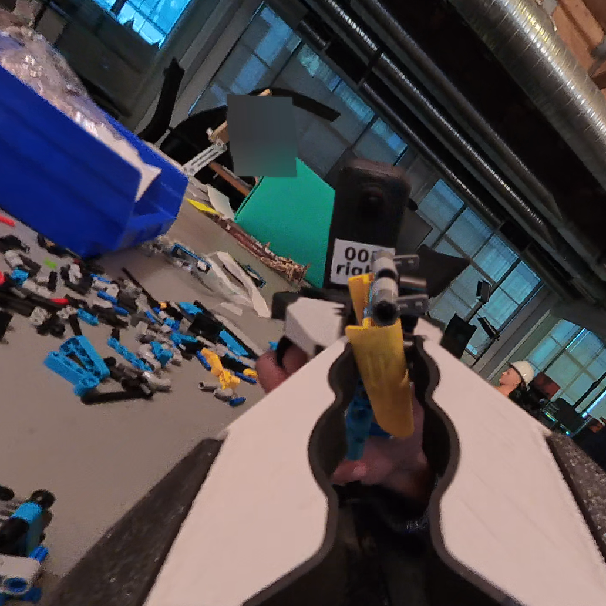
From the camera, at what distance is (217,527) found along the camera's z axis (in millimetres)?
74

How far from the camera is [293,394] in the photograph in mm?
106

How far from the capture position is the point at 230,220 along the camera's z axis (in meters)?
1.396

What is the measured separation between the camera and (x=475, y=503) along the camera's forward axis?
70 mm

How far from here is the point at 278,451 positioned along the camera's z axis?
0.089 metres

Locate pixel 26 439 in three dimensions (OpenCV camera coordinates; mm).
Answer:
(-130, 70, 250)

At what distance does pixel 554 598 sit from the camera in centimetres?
5.3

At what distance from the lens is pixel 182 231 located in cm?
91.3

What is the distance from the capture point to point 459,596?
2.42 inches

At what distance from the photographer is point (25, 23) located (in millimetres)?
586
